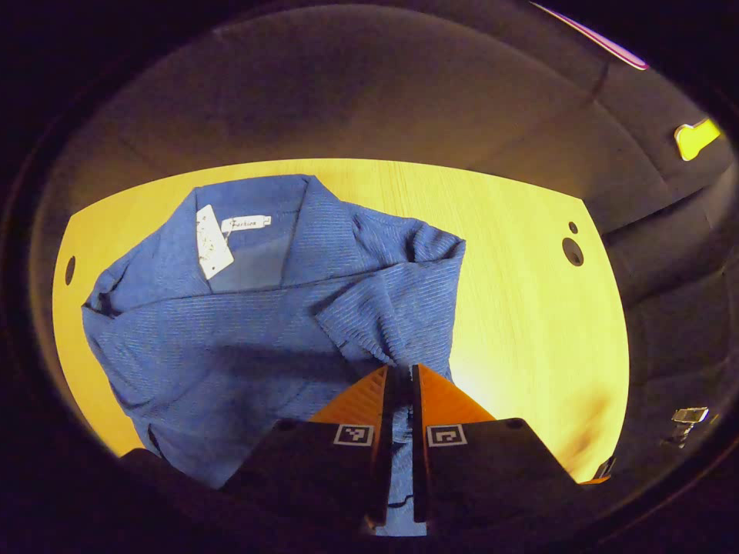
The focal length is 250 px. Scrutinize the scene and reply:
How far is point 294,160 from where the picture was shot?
253 millimetres

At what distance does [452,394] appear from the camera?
94mm

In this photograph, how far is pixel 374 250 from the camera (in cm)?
19.0

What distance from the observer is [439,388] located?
0.100 m
